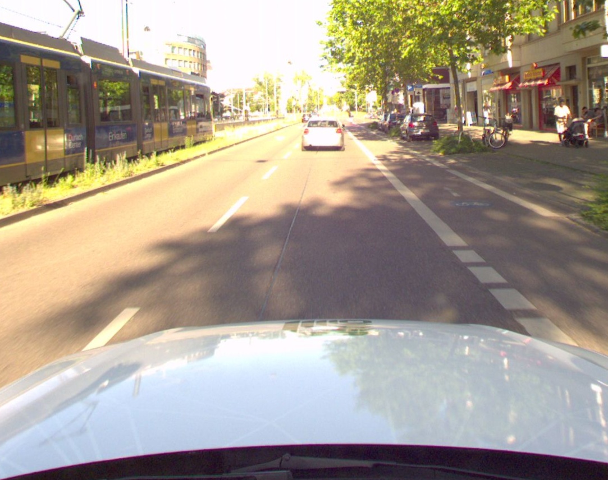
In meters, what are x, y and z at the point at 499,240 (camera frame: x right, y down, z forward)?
(2.43, -0.01, 6.83)

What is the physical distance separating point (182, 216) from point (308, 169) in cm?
714

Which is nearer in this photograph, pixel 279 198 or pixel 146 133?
pixel 279 198

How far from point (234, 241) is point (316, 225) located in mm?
1435

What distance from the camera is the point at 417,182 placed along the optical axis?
12.5 m

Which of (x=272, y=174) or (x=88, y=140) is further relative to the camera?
(x=272, y=174)

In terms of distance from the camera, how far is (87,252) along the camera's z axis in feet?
21.6

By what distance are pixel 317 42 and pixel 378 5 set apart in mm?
14469

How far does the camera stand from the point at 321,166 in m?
16.4

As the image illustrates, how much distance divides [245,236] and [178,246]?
88 centimetres

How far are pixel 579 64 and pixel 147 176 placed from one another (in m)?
19.4

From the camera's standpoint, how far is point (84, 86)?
1296cm

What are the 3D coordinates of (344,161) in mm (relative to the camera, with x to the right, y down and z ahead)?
(1408, -2633, 18311)

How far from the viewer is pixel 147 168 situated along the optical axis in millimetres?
14904

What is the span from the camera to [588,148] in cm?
1784

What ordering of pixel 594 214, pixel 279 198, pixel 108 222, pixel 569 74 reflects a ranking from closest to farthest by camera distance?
pixel 594 214
pixel 108 222
pixel 279 198
pixel 569 74

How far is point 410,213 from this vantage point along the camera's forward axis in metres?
8.65

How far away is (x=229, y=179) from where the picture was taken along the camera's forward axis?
13494 mm

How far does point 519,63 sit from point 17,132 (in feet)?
90.9

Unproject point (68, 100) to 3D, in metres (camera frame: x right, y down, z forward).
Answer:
(-5.42, -3.18, 12.38)

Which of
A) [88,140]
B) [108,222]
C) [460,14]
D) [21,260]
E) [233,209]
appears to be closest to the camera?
[21,260]

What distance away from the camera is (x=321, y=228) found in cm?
768
